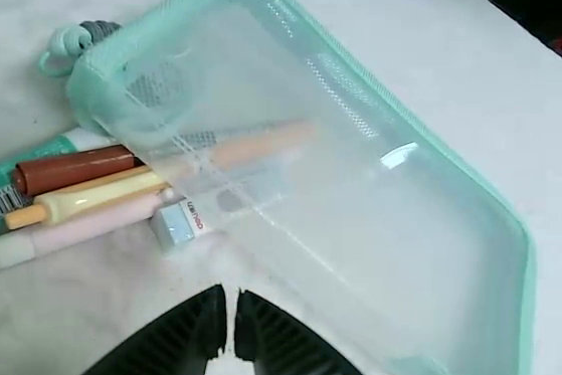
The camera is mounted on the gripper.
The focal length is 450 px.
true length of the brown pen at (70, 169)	40 millimeters
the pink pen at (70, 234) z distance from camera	156 millimeters
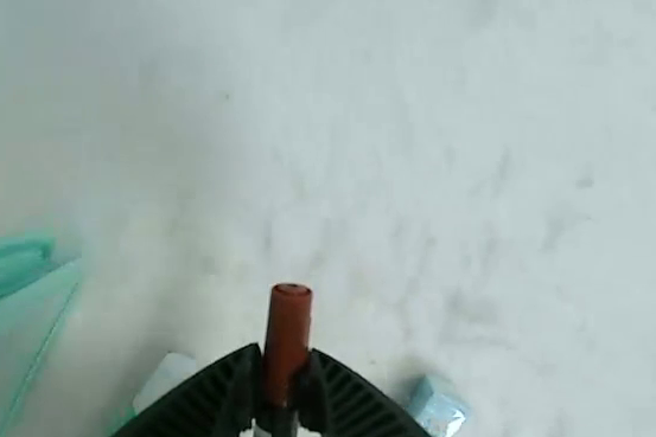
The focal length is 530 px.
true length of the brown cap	30 millimeters
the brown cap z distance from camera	127 millimeters
